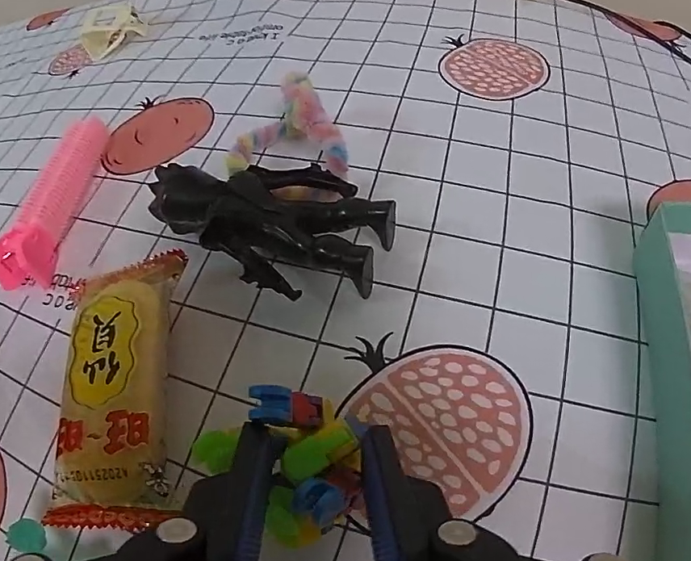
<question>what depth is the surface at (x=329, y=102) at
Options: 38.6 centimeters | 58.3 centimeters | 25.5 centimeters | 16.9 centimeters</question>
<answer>25.5 centimeters</answer>
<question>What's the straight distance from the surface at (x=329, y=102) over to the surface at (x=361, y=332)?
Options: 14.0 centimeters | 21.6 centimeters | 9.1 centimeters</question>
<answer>14.0 centimeters</answer>
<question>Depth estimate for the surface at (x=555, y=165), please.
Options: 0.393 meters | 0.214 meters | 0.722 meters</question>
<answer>0.214 meters</answer>
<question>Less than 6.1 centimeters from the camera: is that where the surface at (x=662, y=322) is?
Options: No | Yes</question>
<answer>No</answer>
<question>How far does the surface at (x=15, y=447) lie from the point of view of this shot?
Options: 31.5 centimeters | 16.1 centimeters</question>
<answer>16.1 centimeters</answer>
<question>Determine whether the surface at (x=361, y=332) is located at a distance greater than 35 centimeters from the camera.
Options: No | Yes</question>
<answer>No</answer>
